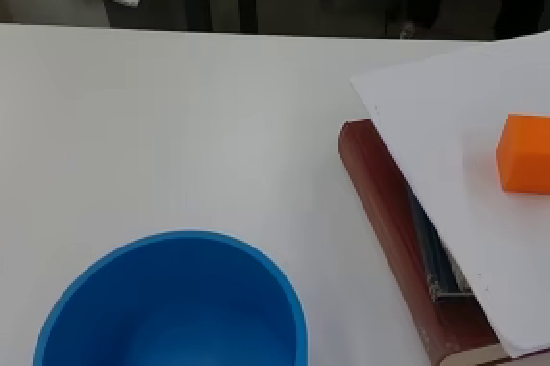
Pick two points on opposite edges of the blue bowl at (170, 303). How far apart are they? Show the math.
Physical span ~ 15.5 cm
Opposite edges: (60, 298), (297, 298)
Span in pixels = 297 - 60 = 237 px
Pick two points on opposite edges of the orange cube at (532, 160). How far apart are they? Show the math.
Physical span ~ 5.6 cm
Opposite edges: (531, 192), (534, 115)
Span in pixels = sqrt((534 - 531)**2 + (192 - 115)**2) = 77 px
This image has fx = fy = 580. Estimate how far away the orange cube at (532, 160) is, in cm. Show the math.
Distance = focal length * physical span / span in pixels = 580 * 5.6 / 77 = 42.2 cm
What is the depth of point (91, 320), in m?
0.409
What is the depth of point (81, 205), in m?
0.578
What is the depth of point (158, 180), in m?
0.596
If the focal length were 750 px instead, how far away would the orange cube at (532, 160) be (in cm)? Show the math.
Distance = focal length * physical span / span in pixels = 750 * 5.6 / 77 = 54.5 cm
